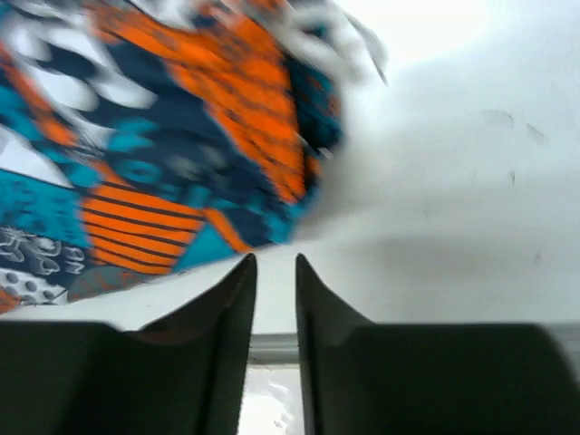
(1) Given 1 centimetre, is the spot at 56,410 nearer the camera than that?
Solution: Nope.
(2) how far away is the spot at 56,410 from the spot at 122,313
Solution: 36.8 centimetres.
(3) How much distance separates the camera from the spot at 122,313?
Solution: 35.8 centimetres.
(4) i need the depth for the spot at 324,188
Solution: 25.1 centimetres.
(5) Work out how far the spot at 389,29 is from the camera's viewpoint.
Solution: 20.6 centimetres.
(6) Check which of the spot at 198,309 and the spot at 443,245 is farther from the camera.
Solution: The spot at 443,245.
(7) Give me the depth of the spot at 381,210.
Solution: 24.5 centimetres.
